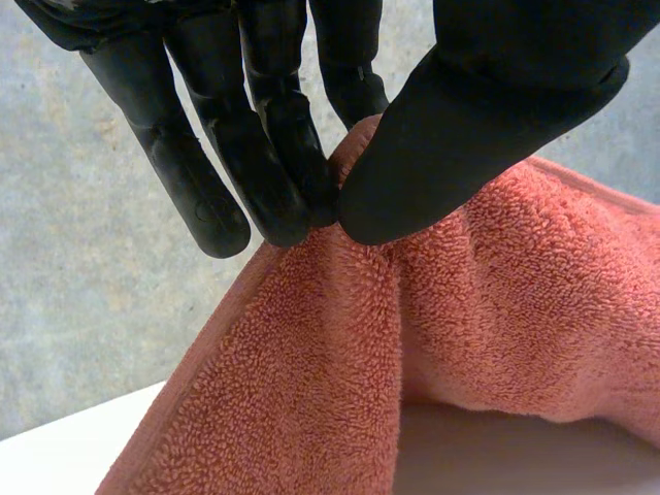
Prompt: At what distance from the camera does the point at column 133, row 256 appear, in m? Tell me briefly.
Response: Roughly 0.633 meters.

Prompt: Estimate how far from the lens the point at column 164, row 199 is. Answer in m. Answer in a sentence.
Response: It's 0.642 meters away.

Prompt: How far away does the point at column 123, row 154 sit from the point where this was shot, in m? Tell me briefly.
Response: Depth: 0.621 meters.

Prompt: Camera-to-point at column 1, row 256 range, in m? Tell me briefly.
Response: 0.579 meters.

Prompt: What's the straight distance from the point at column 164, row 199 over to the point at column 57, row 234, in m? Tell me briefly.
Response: Roughly 0.161 meters in a straight line.

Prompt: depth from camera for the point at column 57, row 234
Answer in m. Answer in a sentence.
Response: That's 0.599 meters.

